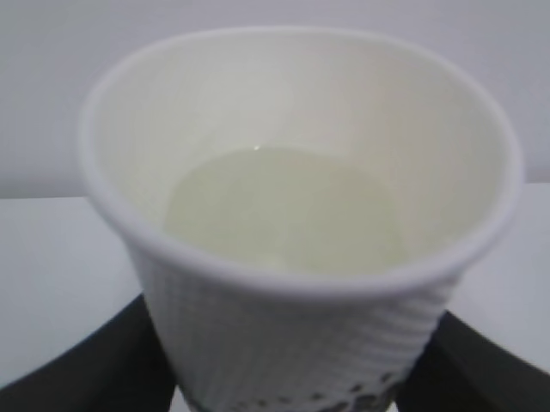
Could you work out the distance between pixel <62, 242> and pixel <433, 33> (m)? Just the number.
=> 0.263
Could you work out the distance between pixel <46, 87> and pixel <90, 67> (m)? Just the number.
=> 0.029
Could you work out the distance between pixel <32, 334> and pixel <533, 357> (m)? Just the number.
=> 0.244
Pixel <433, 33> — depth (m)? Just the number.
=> 0.273
